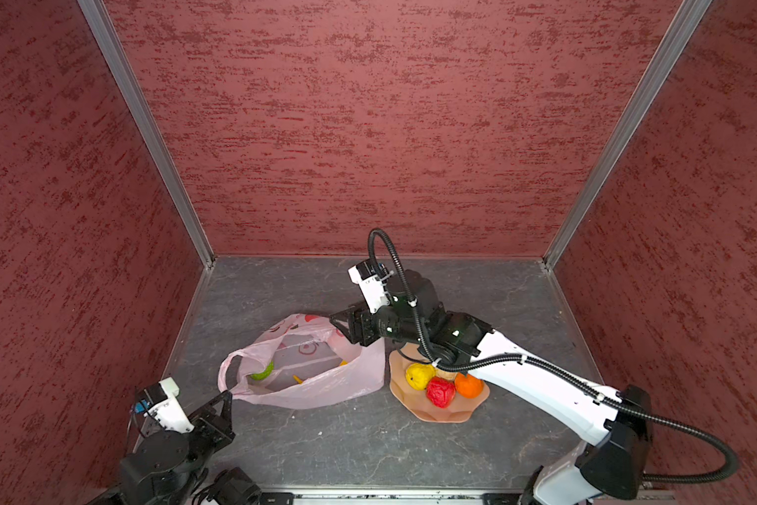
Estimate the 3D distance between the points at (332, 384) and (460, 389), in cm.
31.9
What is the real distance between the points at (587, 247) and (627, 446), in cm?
83.6
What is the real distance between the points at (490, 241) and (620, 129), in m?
0.446
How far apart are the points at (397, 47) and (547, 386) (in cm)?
73.9
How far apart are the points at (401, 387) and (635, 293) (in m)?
0.628
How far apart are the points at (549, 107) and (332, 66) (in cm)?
53.4
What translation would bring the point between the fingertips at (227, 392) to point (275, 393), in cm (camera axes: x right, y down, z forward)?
6.7, 2.3, 7.5
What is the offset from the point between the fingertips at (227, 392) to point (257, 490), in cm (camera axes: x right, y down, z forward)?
4.5, 19.1, 3.0
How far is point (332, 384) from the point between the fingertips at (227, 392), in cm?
21.9
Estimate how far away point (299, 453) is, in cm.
83.4
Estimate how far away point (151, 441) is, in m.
0.442
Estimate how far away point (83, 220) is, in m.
0.718
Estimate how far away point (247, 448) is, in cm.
84.3
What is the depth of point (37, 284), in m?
0.616
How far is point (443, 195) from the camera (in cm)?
107.5
